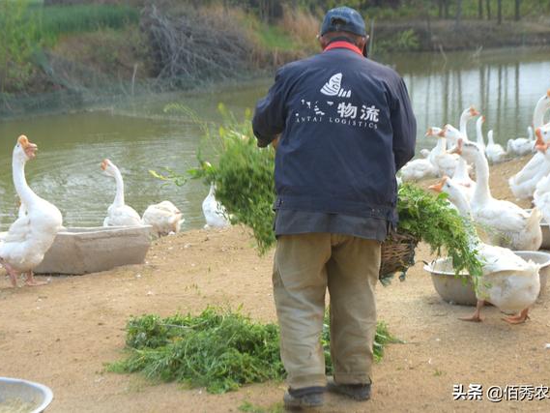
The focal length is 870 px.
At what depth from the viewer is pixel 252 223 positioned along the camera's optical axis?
5.61m

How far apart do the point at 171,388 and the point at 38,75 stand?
27534 millimetres

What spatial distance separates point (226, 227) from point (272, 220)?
709cm

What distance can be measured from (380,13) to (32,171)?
33905mm

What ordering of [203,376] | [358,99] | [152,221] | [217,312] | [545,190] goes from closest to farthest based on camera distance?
[358,99]
[203,376]
[217,312]
[545,190]
[152,221]

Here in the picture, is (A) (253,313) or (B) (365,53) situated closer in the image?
(B) (365,53)

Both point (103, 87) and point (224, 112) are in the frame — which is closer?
point (224, 112)

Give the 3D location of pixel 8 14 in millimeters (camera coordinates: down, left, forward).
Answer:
(-6810, 9493, 30776)

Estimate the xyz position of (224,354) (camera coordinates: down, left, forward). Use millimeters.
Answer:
(972, 330, 5697)

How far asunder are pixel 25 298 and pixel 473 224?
15.4 feet

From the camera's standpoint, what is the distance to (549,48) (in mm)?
41471

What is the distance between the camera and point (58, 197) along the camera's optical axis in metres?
16.7

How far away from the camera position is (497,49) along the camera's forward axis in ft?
140

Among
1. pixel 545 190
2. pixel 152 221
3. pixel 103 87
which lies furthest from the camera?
pixel 103 87

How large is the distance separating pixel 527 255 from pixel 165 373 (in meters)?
3.48

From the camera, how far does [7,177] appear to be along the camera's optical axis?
19.0 metres

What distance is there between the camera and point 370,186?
4.77 metres

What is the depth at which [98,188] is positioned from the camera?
17553mm

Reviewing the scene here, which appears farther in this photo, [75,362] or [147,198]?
[147,198]

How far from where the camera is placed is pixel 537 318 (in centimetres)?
663

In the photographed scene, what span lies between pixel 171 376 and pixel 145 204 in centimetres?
1083

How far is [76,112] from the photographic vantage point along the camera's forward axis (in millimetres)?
29811

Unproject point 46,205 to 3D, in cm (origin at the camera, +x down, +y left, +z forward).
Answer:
(-1, 245, 930)
